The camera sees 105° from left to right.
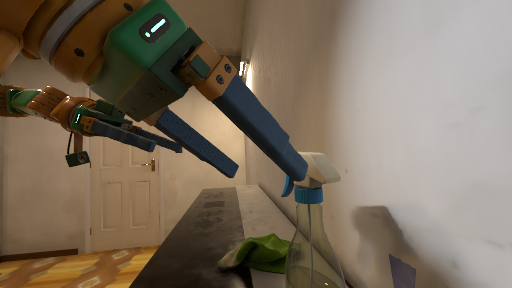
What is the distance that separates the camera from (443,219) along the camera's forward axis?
0.190 meters

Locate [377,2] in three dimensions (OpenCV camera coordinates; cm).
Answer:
(16.1, -18.8, 26.2)

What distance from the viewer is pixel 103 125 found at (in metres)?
0.300

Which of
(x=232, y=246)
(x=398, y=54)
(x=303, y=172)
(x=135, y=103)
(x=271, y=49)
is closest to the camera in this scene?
(x=135, y=103)

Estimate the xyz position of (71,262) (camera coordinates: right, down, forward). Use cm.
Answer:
(-201.3, 129.3, 215.5)

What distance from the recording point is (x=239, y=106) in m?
0.112

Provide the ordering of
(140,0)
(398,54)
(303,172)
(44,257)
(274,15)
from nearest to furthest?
(140,0)
(303,172)
(398,54)
(274,15)
(44,257)

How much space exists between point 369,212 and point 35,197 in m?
3.447

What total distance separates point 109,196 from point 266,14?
105.79 inches

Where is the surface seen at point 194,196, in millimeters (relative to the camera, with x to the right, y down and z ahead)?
(-792, 676, 2542)

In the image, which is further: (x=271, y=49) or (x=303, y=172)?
(x=271, y=49)

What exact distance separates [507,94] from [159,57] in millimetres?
235

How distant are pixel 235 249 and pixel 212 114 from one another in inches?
91.82

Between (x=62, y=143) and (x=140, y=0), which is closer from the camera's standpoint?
(x=140, y=0)

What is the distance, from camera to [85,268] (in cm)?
202.4

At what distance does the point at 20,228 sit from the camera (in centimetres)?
227.4

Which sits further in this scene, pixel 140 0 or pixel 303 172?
pixel 303 172

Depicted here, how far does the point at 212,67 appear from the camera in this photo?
0.338 feet

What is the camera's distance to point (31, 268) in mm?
2067

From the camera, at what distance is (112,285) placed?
5.693 feet

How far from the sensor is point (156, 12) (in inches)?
3.85

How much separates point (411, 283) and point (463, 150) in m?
0.163

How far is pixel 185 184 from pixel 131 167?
696mm
